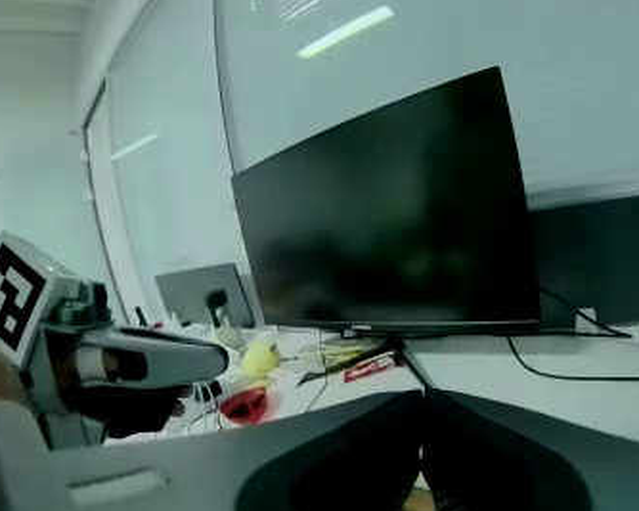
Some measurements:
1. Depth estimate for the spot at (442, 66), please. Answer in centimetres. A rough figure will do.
around 44 centimetres
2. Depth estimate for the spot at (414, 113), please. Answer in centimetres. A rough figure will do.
around 35 centimetres
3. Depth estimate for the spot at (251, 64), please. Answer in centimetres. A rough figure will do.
around 76 centimetres
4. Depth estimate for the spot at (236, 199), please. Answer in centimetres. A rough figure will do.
around 68 centimetres
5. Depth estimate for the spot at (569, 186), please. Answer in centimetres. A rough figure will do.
around 35 centimetres
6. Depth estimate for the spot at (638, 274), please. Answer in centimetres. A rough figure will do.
around 27 centimetres
